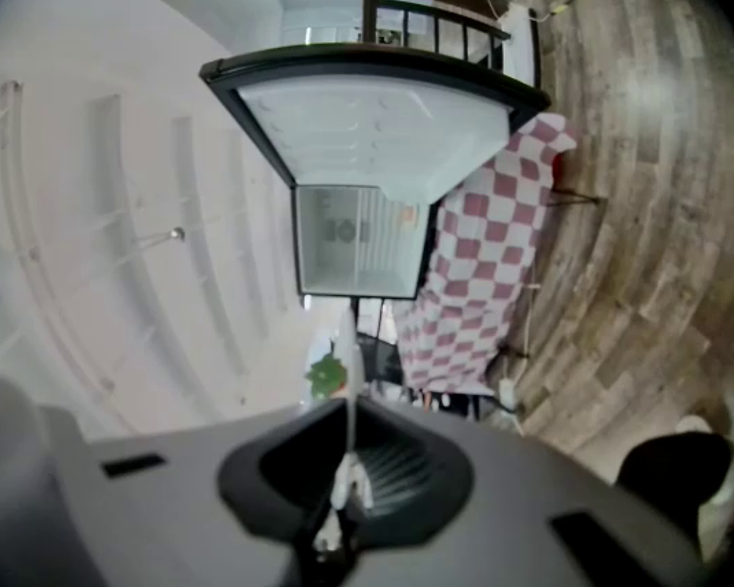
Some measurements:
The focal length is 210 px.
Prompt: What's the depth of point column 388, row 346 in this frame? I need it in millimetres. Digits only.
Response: 1314

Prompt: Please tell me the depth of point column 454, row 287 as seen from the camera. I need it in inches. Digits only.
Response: 25.3

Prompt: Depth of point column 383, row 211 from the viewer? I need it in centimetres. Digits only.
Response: 81.1

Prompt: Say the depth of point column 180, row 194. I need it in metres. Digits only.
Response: 2.171

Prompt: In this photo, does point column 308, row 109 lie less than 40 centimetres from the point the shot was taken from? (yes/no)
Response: Yes

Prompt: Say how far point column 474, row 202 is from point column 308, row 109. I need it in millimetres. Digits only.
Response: 468

